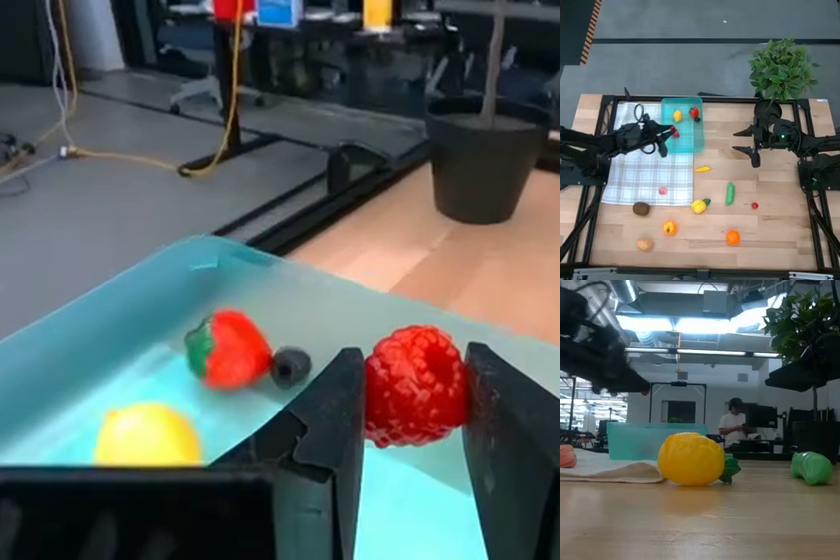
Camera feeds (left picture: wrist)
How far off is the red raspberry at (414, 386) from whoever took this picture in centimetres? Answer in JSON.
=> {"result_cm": 9.3}
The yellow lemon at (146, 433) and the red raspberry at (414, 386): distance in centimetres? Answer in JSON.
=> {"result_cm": 16.7}
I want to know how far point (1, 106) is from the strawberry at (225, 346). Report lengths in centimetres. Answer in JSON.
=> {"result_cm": 469.7}
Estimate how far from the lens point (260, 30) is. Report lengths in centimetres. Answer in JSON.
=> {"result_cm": 222.8}
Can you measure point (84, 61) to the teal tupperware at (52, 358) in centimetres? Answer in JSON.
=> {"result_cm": 508.5}
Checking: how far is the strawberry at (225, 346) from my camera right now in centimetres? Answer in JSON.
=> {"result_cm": 28.3}
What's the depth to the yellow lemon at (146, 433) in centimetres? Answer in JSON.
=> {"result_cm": 23.1}
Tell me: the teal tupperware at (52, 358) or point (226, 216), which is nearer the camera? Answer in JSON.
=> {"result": "teal tupperware at (52, 358)"}
